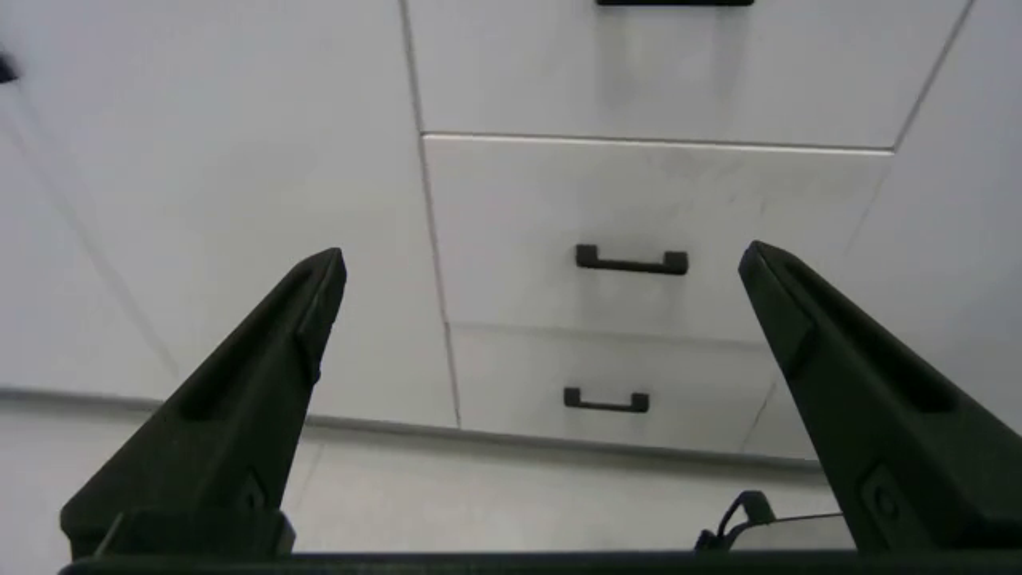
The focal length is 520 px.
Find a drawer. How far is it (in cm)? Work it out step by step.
Pixel: (783, 71)
Opposite edges: (417, 73), (930, 73)
Size in pixels = 930 - 417 = 513 px
Actual size ≈ 38.1 cm
Distance from the camera = focal length × actual size / size in pixels = 520 × 38.1 / 513 = 38.6 cm
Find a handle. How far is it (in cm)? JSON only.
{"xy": [572, 393], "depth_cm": 64.0}
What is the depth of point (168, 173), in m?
0.51
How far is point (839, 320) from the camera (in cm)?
9.9
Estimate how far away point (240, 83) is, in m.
0.43
